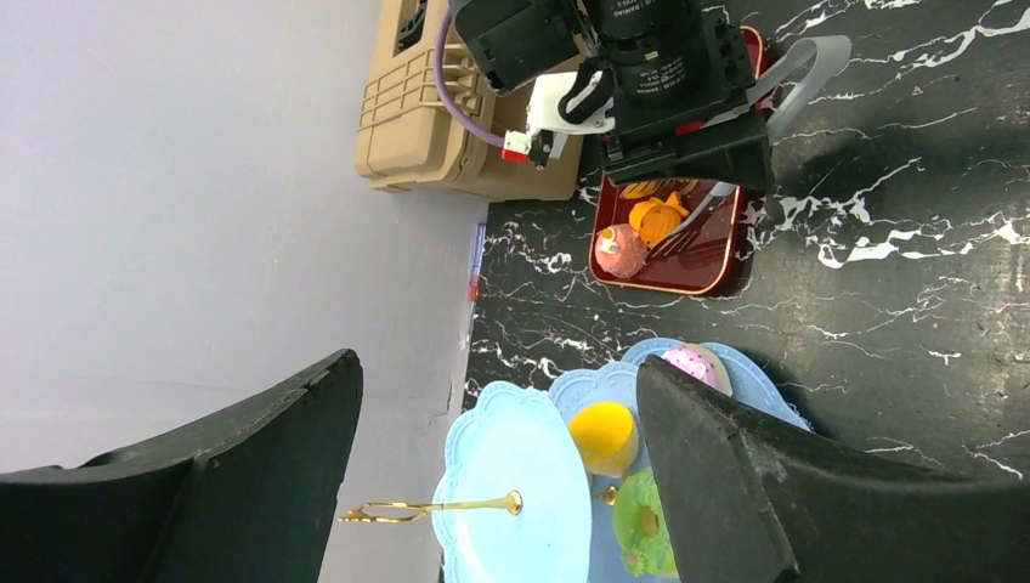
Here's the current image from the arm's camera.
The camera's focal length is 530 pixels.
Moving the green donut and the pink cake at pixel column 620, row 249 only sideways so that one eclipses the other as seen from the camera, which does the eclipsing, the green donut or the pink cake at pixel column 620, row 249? the green donut
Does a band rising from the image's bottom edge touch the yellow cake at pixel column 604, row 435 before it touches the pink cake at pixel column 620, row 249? yes
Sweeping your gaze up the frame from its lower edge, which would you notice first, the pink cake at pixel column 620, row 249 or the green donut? the green donut
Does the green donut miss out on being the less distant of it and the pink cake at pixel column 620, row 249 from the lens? no
